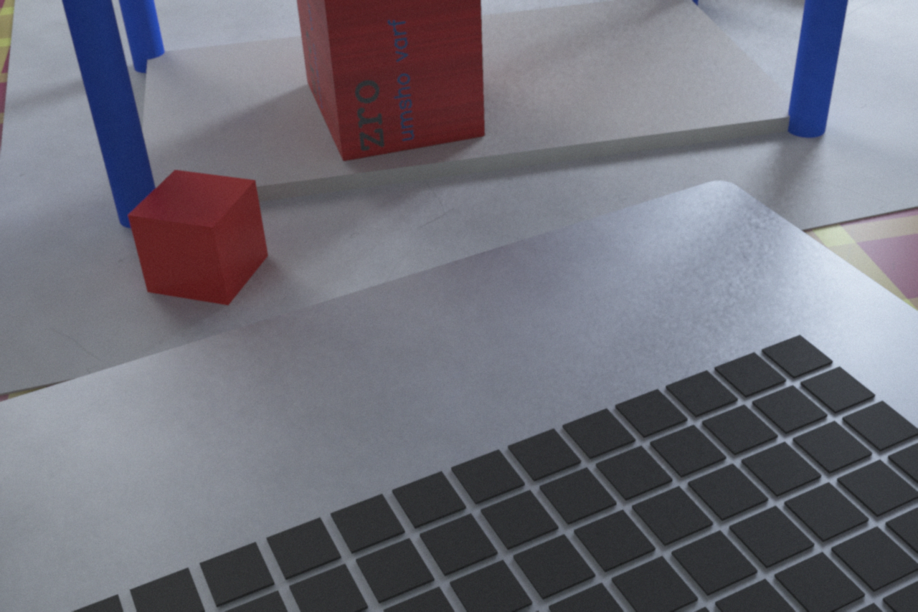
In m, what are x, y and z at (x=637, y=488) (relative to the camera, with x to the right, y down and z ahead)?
(0.051, 0.052, 0.315)

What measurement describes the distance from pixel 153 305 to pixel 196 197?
4.5 cm

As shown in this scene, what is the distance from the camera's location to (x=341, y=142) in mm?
482

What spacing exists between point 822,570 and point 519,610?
8.0cm

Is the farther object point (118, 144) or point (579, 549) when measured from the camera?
point (118, 144)

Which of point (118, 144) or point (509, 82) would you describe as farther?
point (509, 82)

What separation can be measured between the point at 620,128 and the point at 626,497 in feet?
0.774

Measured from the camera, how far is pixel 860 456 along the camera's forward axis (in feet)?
1.054

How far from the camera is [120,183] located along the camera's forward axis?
0.451 metres

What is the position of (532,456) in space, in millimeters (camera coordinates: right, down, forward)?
(22, 45, 327)

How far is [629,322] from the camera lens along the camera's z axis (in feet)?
1.243

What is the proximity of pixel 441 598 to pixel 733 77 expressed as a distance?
1.137 ft

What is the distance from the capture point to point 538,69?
0.559 m

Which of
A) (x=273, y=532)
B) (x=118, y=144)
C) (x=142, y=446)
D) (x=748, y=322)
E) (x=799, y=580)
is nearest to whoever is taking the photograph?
(x=799, y=580)

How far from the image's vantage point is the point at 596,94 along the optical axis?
20.98 inches

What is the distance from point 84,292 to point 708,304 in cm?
23.6

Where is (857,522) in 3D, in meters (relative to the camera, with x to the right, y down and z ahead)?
(0.109, 0.059, 0.301)

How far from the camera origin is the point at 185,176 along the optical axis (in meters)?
0.427

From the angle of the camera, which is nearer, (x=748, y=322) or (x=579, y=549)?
(x=579, y=549)

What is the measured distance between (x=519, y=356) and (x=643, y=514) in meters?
0.079

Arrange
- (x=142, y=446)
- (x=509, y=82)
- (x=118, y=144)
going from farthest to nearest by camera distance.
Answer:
(x=509, y=82) → (x=118, y=144) → (x=142, y=446)

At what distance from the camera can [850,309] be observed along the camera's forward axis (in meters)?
0.380

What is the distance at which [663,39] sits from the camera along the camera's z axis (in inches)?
22.95
